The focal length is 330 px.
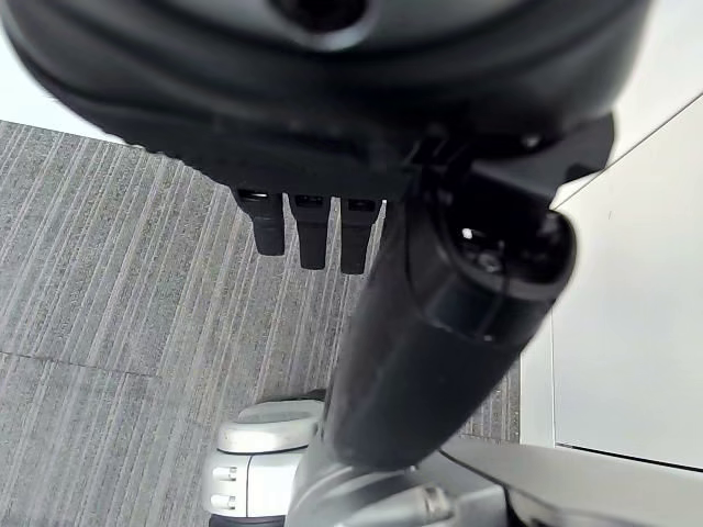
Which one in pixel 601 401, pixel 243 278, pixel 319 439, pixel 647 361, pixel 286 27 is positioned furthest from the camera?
pixel 243 278

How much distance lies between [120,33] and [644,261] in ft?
1.803

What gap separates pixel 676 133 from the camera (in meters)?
0.408

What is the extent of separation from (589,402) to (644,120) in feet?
1.316

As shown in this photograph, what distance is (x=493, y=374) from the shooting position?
57 millimetres

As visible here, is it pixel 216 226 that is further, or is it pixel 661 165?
pixel 216 226

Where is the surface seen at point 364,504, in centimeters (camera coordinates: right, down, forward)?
(-0.1, 6.2, 9.0)

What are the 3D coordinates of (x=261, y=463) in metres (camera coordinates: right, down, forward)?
(-0.072, 0.130, 0.231)

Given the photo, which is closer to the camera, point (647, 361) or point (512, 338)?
point (512, 338)

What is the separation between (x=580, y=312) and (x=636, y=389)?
0.147 metres

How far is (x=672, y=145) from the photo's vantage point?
41.1 cm

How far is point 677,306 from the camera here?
0.375m

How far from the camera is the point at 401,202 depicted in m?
0.060

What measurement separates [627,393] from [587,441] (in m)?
0.107

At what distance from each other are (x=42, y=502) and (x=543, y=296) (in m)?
0.744

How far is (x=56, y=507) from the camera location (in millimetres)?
483

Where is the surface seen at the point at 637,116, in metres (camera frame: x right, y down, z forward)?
(0.367, -0.214, 0.450)

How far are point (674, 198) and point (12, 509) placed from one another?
997 millimetres

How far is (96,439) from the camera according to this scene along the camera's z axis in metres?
0.521

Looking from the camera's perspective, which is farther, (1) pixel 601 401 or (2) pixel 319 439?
(1) pixel 601 401

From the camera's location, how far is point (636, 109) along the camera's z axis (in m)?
0.439

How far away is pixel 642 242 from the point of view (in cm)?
43.8

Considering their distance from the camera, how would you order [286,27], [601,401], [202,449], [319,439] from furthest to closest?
[202,449], [601,401], [319,439], [286,27]
